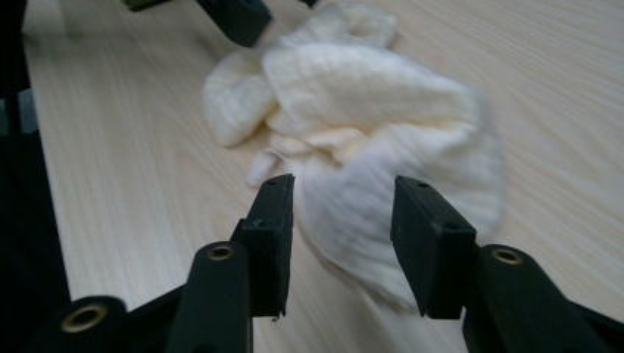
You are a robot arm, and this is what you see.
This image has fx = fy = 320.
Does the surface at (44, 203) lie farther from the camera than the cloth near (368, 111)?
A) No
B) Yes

B

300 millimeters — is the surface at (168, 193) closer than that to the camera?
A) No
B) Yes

B

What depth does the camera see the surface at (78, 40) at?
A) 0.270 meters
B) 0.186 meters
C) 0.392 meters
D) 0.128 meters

A

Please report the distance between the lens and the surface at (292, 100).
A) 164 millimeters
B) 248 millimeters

A

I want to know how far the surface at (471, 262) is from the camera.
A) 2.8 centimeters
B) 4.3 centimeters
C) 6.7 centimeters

C

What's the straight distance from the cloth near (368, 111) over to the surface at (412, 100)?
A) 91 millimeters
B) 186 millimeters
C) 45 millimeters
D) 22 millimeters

D

